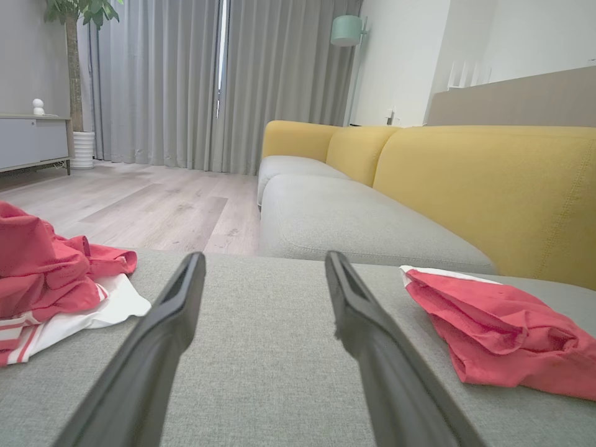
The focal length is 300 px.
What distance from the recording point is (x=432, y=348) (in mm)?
316

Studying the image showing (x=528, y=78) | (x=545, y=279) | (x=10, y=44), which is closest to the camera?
(x=545, y=279)

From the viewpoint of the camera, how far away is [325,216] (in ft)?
2.818

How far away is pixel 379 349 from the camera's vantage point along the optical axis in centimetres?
7.2

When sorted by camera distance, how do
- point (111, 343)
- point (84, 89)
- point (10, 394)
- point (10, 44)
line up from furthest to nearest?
point (84, 89) → point (10, 44) → point (111, 343) → point (10, 394)

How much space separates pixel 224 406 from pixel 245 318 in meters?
0.106

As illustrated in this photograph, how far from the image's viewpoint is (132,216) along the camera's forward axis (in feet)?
5.537

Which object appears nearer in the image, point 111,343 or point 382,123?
point 111,343

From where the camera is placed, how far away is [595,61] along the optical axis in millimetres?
1238

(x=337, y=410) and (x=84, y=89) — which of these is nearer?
(x=337, y=410)

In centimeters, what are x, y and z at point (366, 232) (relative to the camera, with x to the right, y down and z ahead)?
(17.1, 2.4, 78.8)

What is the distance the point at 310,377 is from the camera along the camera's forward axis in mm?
258

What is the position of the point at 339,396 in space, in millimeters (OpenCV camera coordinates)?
(34, 141, 245)

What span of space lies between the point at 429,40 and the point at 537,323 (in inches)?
83.57

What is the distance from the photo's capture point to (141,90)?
3.332 meters

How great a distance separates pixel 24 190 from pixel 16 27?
4.567 feet

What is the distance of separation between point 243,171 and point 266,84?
102.9cm

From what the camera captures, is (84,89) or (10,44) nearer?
(10,44)

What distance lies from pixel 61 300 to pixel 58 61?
3.509 metres

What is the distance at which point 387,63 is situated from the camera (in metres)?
2.582

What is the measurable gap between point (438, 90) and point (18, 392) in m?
2.185

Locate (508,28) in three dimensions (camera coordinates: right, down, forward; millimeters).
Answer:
(1099, -1025, 1700)

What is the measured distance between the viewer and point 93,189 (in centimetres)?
215.2
